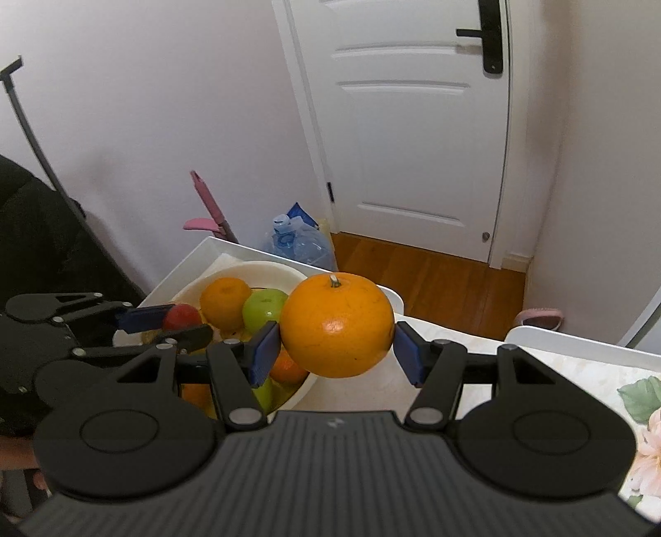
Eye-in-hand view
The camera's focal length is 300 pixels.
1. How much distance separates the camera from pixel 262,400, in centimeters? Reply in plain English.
The camera sees pixel 262,400 at a depth of 21.7 centimeters.
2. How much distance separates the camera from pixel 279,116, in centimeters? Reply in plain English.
The camera sees pixel 279,116 at a depth of 111.0 centimeters.
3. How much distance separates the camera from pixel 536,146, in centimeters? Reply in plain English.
The camera sees pixel 536,146 at a depth of 82.5 centimeters.
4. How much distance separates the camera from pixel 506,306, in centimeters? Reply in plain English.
The camera sees pixel 506,306 at a depth of 111.0 centimeters.
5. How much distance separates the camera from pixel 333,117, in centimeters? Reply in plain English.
The camera sees pixel 333,117 at a depth of 116.3 centimeters.
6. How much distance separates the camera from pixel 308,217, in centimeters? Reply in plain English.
The camera sees pixel 308,217 at a depth of 139.6 centimeters.
